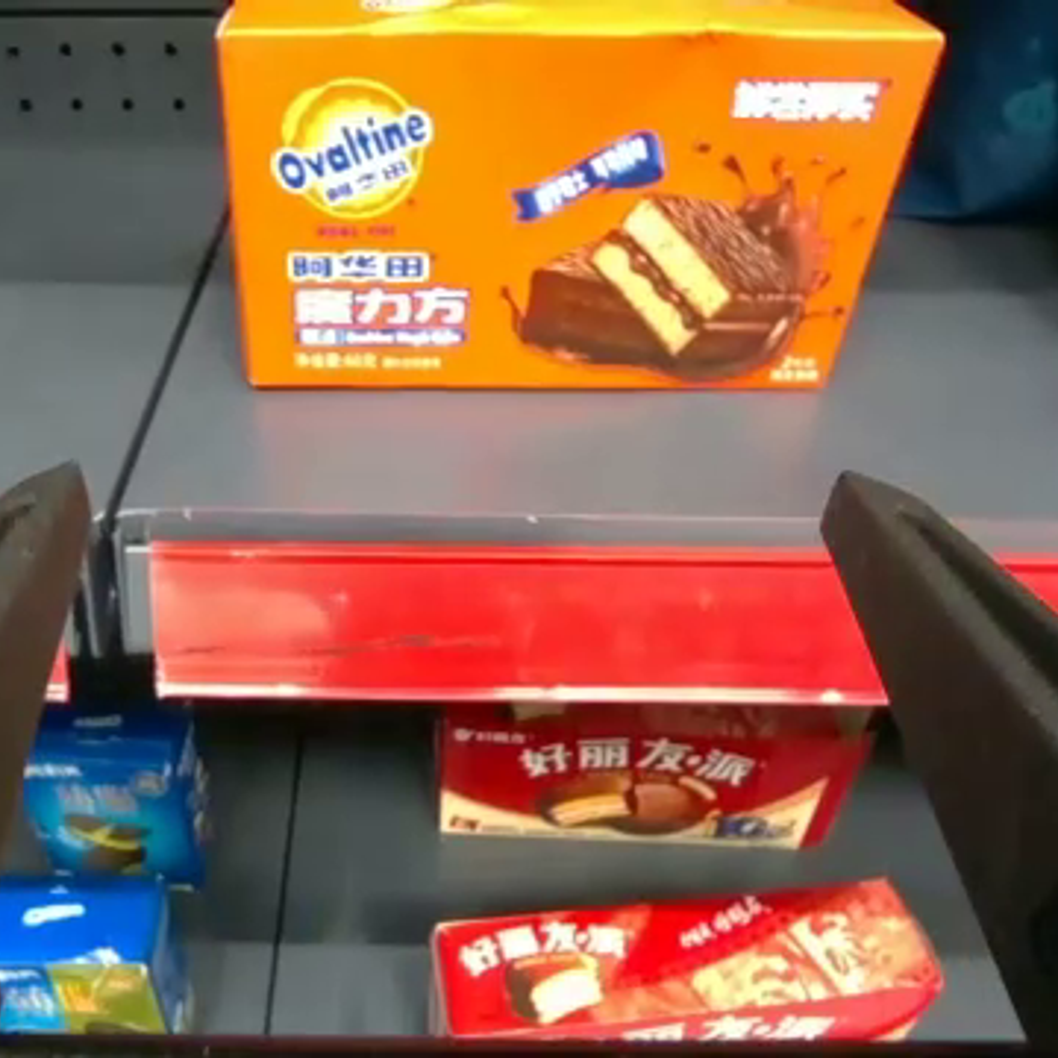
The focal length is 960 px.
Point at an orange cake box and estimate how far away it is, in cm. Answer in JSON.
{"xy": [559, 186], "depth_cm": 24.4}
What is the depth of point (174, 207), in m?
0.39
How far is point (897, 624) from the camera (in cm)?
10.6
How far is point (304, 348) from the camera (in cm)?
27.1
